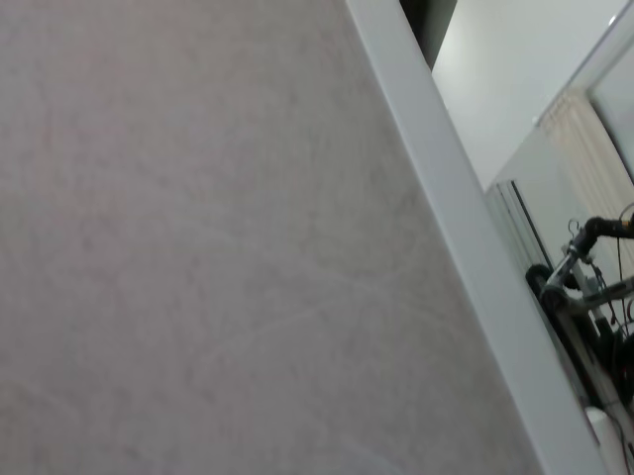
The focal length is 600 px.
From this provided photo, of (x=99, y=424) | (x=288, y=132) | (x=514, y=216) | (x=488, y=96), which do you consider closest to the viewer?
(x=99, y=424)

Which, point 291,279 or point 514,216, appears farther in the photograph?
point 514,216

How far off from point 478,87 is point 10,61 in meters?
4.739

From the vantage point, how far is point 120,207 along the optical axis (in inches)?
26.92

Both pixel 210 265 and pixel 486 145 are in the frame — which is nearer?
pixel 210 265

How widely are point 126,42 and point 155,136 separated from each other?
136 millimetres

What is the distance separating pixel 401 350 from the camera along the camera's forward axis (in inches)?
25.21

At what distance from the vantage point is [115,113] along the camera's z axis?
72.0 centimetres

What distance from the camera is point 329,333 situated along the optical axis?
64.5 centimetres

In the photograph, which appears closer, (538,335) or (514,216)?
(538,335)

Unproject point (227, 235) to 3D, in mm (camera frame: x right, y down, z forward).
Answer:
(-108, -4, 676)

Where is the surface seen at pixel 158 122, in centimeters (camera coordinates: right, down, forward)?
(-19.6, -13.9, 71.7)

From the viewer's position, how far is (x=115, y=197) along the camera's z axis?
68.7 cm

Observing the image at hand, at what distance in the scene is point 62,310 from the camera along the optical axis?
648 millimetres

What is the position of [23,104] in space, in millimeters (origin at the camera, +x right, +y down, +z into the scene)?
(-357, -161, 722)

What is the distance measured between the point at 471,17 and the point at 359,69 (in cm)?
452.9

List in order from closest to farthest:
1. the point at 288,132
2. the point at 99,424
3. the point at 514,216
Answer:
the point at 99,424 < the point at 288,132 < the point at 514,216

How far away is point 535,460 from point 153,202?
0.491m

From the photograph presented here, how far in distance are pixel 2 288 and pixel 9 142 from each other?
0.176 meters

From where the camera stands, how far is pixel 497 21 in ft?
14.565

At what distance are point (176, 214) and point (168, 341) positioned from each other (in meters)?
0.144

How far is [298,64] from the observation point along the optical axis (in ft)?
2.442

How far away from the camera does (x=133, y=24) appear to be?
2.483ft
